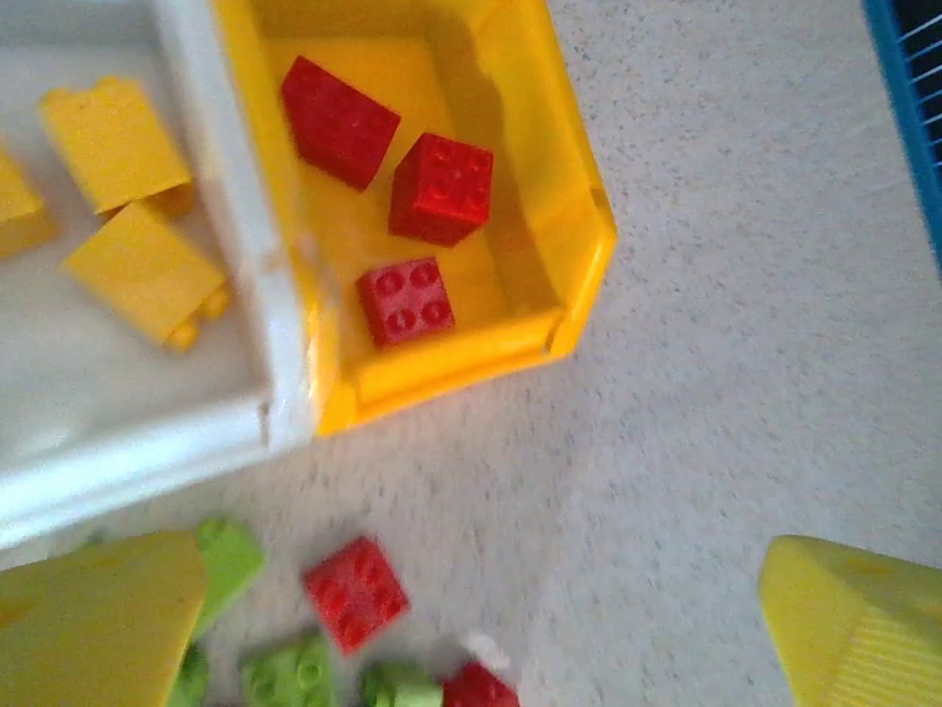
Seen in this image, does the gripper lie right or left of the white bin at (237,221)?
Right
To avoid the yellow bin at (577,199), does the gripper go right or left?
Left
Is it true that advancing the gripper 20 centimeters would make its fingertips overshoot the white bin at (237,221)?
Yes
